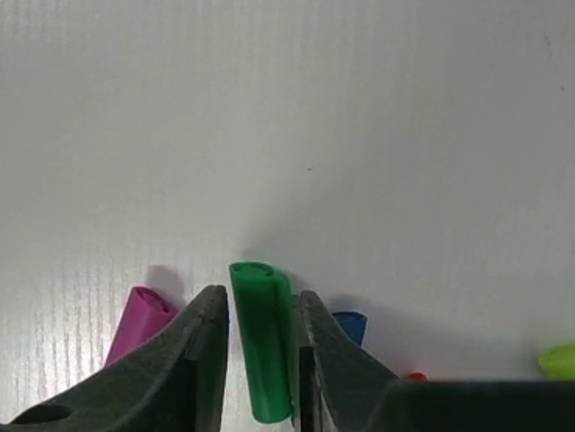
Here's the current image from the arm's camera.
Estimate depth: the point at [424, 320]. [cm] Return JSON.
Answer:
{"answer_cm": 15.8}
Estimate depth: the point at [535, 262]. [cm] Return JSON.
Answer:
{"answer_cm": 15.3}
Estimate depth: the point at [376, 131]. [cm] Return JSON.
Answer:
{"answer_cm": 15.1}
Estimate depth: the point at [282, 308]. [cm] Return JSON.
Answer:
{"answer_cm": 15.5}
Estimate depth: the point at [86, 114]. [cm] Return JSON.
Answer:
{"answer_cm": 15.6}
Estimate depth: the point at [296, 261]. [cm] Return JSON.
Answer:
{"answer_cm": 15.8}
